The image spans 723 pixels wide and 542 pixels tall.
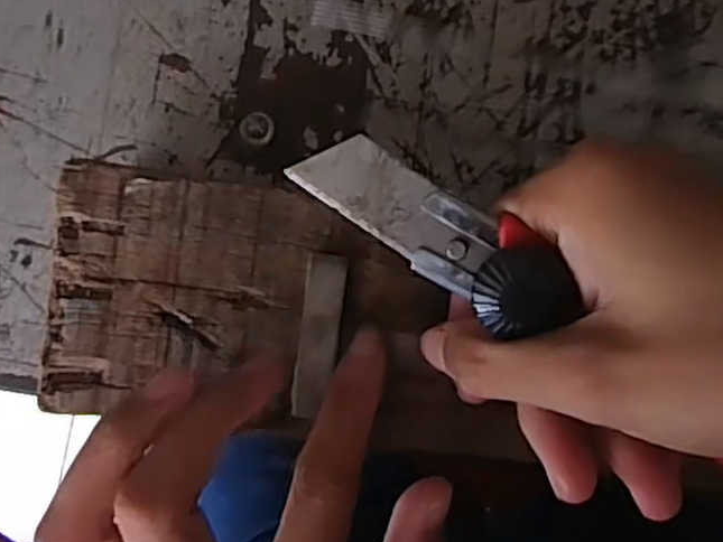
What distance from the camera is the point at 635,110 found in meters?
0.26

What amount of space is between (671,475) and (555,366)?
43mm

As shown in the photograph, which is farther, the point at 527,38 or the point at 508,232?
the point at 527,38

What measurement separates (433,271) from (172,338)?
0.08 meters

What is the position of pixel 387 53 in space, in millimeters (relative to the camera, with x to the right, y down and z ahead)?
(9, -73, 262)

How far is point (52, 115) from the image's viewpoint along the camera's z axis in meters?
0.27

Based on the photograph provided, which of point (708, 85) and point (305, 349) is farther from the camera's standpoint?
point (708, 85)

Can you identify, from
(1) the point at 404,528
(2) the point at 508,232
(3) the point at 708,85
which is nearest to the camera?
(2) the point at 508,232

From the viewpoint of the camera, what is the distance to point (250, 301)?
0.710 feet

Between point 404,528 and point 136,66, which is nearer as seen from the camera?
point 404,528

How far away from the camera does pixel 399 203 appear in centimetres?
17.9

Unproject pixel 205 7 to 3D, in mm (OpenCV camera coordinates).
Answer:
(-52, -89, 263)

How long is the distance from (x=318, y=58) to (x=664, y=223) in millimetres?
146

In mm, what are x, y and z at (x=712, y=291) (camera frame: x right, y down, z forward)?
(67, 4, 147)

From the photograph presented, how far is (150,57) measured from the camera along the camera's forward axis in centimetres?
26.4

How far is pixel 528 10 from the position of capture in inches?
10.23

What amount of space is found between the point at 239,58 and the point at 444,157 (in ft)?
0.25

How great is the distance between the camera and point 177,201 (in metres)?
0.21

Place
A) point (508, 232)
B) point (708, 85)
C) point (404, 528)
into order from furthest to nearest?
point (708, 85)
point (404, 528)
point (508, 232)

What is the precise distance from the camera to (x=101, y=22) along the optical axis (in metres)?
0.26

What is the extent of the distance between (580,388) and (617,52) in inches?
5.72

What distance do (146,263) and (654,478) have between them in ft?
0.46

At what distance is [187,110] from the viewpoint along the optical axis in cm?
26.4
